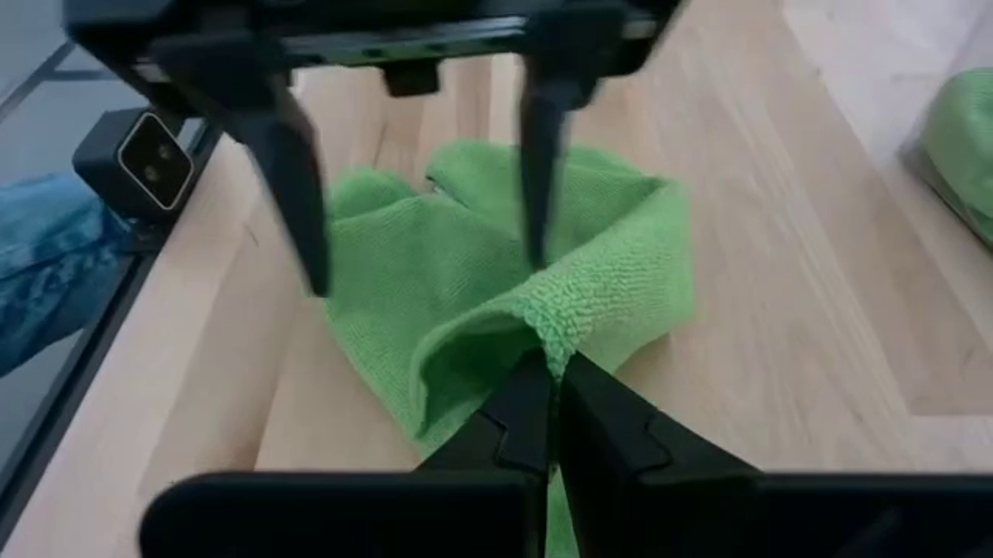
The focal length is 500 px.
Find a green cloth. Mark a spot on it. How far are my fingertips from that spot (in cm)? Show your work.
Where the fingertips would meet: pixel (547, 367), depth ≈ 10.9 cm
Green cloth: pixel (956, 138), depth ≈ 26.7 cm
Forward = object depth - fingertip depth = 26.7 - 10.9 = 15.8 cm
Right of the fingertips ≈ 23.5 cm
Down from the fingertips ≈ -9.5 cm
Straight-line distance = sqrt(forward^2 + right^2 + down^2) = sqrt(15.8^2 + 23.5^2 + (-9.5)^2) = 29.9 cm
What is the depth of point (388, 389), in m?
0.223
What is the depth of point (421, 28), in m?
0.161
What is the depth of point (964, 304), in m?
0.244
